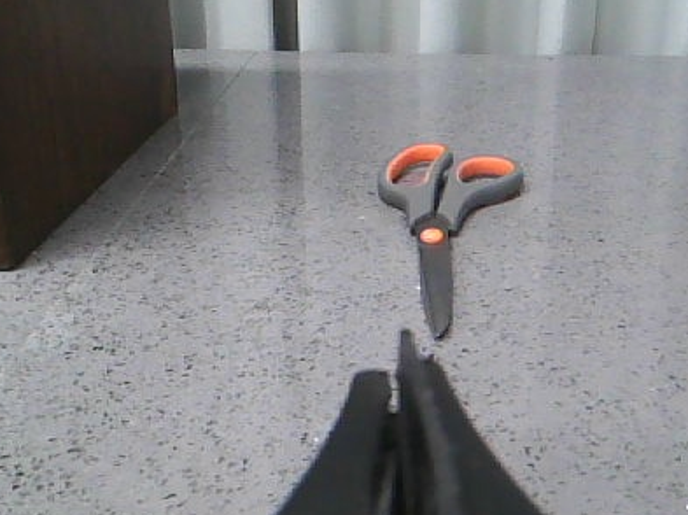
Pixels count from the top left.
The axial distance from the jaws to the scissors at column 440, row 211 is 30.2 cm.
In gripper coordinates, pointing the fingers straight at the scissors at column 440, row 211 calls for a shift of 2.1 cm right and 8.6 cm down.
